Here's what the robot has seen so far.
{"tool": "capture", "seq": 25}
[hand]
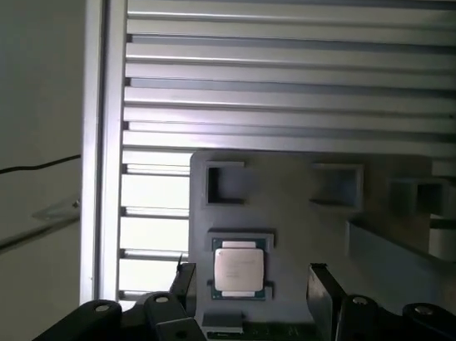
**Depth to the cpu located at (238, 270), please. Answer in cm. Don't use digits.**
twenty-eight centimetres

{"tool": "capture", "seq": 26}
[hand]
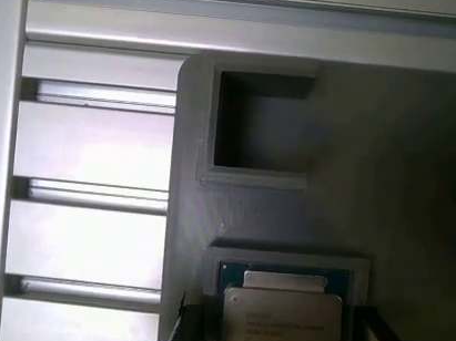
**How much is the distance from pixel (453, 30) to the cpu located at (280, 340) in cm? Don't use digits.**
fourteen centimetres

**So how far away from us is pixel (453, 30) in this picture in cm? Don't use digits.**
seventeen centimetres

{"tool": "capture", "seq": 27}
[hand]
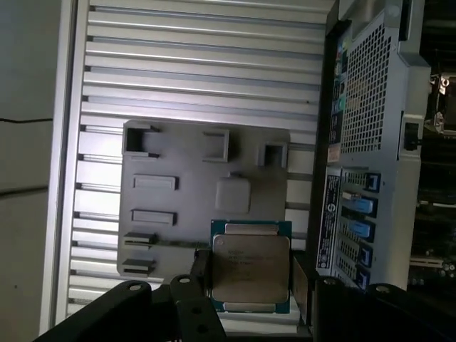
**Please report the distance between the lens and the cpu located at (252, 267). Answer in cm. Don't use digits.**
sixteen centimetres

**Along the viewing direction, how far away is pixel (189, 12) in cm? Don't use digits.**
thirty-seven centimetres

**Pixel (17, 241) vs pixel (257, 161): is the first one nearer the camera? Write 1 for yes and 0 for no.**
0

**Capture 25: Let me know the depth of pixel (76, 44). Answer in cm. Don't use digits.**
one hundred twelve centimetres

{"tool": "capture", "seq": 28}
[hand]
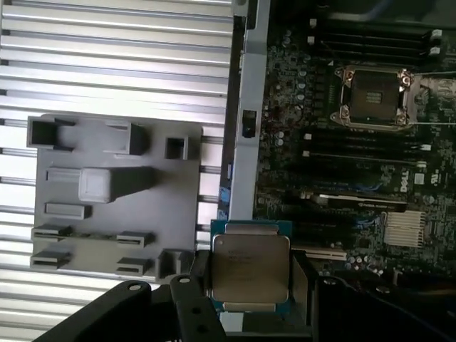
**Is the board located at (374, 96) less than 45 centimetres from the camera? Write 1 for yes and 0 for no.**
1

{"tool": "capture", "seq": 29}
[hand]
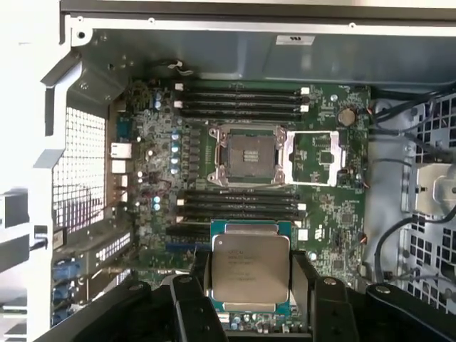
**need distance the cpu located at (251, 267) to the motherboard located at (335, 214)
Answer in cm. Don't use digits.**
twenty-three centimetres

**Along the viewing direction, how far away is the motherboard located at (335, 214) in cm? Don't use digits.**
thirty-five centimetres

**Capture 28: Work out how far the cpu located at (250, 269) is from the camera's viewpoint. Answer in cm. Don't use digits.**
sixteen centimetres

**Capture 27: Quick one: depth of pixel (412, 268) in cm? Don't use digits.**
thirty-five centimetres

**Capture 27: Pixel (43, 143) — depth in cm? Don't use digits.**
one hundred twenty-one centimetres

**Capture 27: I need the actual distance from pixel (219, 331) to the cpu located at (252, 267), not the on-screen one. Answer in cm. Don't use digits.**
eight centimetres

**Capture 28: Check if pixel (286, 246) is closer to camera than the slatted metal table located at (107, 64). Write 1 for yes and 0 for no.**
1

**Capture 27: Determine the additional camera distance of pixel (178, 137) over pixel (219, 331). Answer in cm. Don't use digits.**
twenty-nine centimetres

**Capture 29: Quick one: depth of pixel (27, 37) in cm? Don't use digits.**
twenty centimetres

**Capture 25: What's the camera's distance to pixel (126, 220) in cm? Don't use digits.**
thirty centimetres

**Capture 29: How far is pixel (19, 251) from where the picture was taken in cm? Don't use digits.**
thirty-four centimetres

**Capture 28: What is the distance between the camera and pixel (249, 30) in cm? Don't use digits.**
twenty-one centimetres

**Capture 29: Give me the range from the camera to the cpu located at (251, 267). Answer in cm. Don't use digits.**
sixteen centimetres

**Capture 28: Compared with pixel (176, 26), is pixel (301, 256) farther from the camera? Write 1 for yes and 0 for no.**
0

